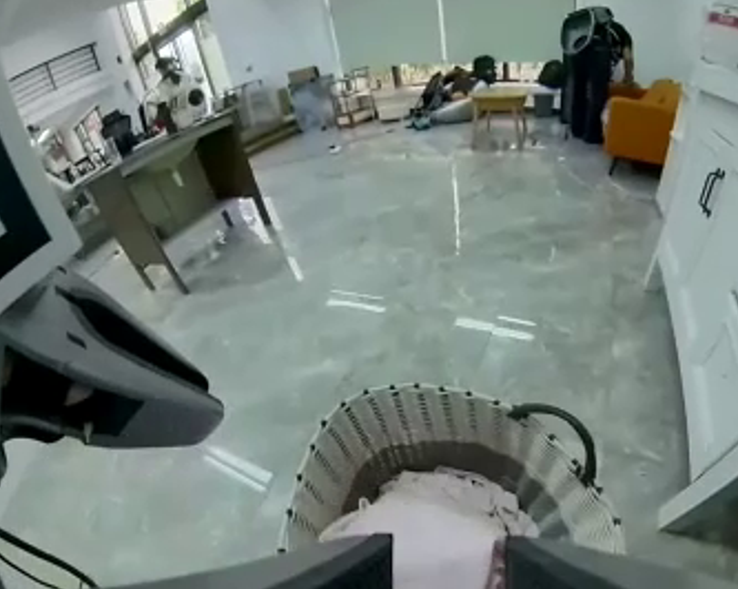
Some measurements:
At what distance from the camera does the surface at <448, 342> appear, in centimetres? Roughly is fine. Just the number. 106
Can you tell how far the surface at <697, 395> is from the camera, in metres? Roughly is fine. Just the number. 0.47
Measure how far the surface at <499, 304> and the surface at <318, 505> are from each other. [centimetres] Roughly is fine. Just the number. 96
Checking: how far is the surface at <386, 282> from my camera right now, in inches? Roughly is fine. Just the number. 56
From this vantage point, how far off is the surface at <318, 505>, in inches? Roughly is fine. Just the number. 16
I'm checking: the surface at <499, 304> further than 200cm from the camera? no
